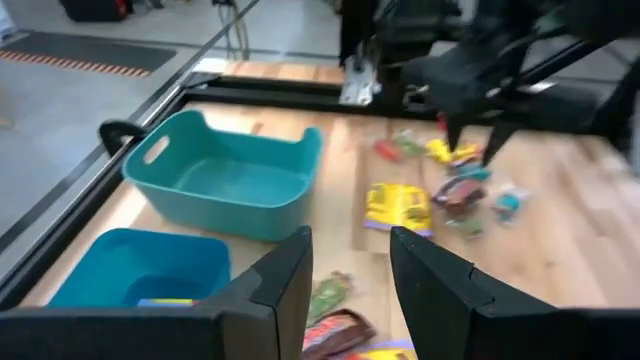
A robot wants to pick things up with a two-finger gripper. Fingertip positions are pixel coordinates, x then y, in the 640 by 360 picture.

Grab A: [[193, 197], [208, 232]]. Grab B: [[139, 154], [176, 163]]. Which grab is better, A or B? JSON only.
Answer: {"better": "B", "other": "off_balance"}

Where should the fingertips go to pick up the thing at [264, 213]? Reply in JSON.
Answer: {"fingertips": [[187, 234], [213, 195]]}

